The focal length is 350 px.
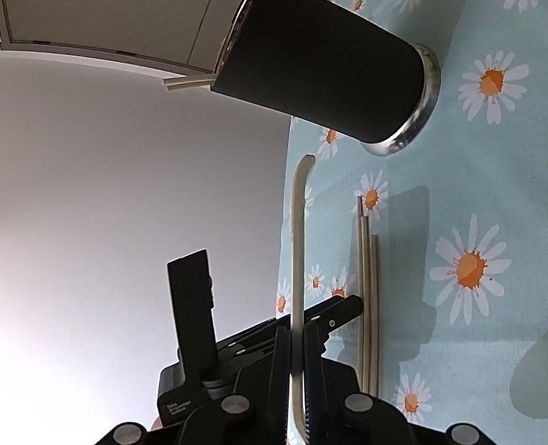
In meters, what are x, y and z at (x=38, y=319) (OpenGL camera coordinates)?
(-0.977, -0.371, -1.136)

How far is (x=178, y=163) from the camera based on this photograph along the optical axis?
157.7 cm

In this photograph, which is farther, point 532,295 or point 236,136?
point 236,136

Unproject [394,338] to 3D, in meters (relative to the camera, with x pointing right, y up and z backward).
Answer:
(0.093, -0.088, -0.243)

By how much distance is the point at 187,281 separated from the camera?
0.727 ft

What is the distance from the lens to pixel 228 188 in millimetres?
1646

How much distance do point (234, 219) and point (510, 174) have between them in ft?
4.856

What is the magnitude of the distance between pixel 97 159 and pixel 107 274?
1.737ft

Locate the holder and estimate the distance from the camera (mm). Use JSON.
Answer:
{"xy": [326, 71], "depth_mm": 232}

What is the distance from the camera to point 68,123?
4.598ft

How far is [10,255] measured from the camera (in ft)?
3.771

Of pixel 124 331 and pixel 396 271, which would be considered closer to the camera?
pixel 396 271

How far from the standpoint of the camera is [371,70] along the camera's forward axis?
0.781ft

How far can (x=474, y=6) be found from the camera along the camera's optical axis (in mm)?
211

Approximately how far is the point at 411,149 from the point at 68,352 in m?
1.427

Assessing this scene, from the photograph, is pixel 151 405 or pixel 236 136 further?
pixel 236 136

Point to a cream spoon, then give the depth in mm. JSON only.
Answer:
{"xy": [298, 245], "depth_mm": 150}

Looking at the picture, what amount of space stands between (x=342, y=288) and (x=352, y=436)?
0.264 m

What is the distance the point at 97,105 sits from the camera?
1.483 m
